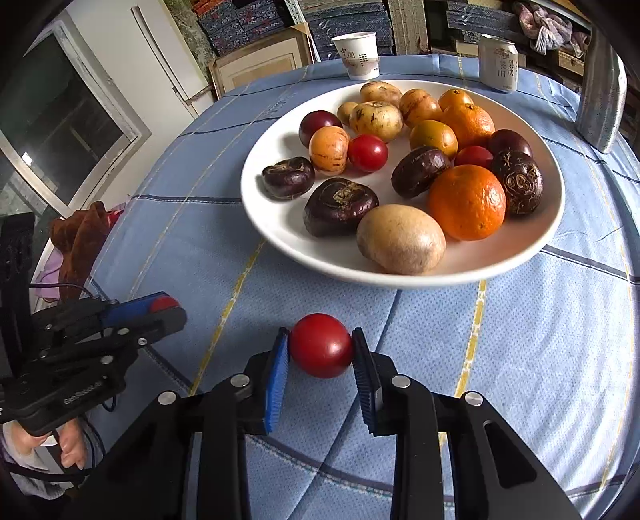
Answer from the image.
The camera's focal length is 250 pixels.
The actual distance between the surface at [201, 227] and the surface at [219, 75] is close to 1416 millimeters.
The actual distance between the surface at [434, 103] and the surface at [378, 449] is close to 245 millimeters.
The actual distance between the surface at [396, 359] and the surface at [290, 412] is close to 66 millimeters.
